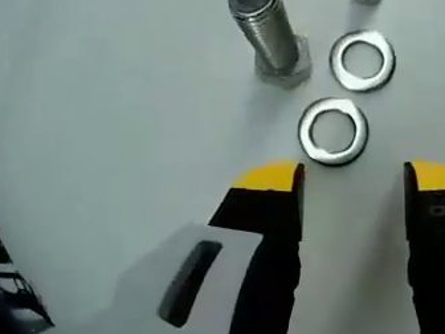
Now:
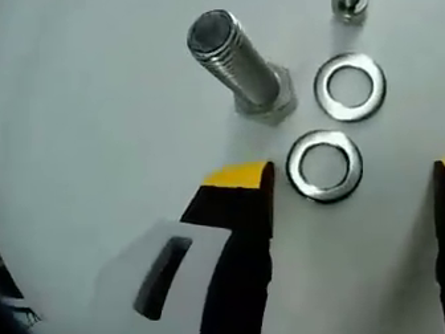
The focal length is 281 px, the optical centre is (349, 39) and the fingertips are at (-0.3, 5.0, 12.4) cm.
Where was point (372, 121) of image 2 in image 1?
[380, 93]
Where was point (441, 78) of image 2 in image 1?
out of view
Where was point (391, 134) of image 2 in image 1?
[396, 107]
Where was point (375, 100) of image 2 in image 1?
[384, 74]
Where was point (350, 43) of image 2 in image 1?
[365, 20]
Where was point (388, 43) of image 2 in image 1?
[400, 23]
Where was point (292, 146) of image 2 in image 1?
[304, 111]
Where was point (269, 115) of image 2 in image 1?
[285, 79]
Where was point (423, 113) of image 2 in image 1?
[426, 91]
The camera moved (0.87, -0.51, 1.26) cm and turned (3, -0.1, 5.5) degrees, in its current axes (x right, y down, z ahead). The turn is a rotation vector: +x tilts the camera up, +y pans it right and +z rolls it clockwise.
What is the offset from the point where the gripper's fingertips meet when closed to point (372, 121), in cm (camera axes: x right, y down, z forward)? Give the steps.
Same point in image 1: (380, 93)
Lens distortion: too large to triangulate
Estimated depth ≈ 13.4 cm
Right of the camera = (x − centre x) × depth / focal length = (372 − 349) × 13.4 / 281 = 1.1 cm
Down from the camera = (y − centre y) × depth / focal length = (121 − 39) × 13.4 / 281 = 3.9 cm
From the fingertips = (right, down, depth) − fingertips = (1.1, 3.9, 13.4) − (-0.3, 5.0, 12.4) = (1.4, -1.1, 1.0) cm
Would the fingertips close on that exact spot? maybe
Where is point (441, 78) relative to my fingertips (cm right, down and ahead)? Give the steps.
Same point in image 1: out of view, so can't triangulate
Estimated depth ≈ 14.3 cm
Right of the camera ≈ 4.9 cm
Down from the camera ≈ 2.1 cm
From the fingertips = (right, down, depth) − fingertips = (4.9, 2.1, 14.3) − (-0.3, 5.0, 12.4) = (5.2, -2.9, 1.9) cm
Would the fingertips close on that exact spot? no
